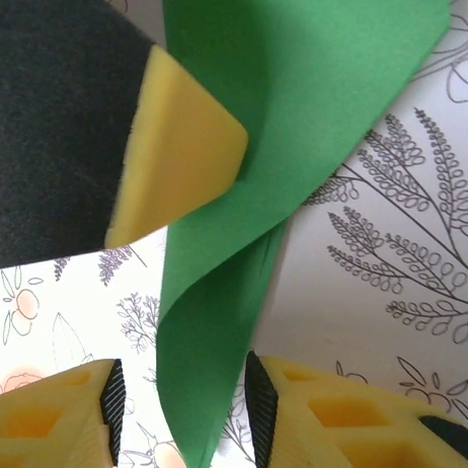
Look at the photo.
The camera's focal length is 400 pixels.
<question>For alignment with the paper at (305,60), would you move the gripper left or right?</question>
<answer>Right.</answer>
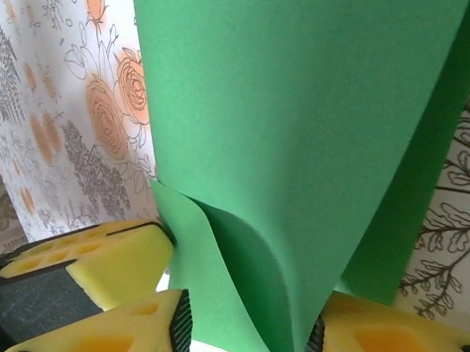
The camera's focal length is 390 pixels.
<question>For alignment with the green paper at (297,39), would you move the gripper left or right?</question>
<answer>Right.</answer>
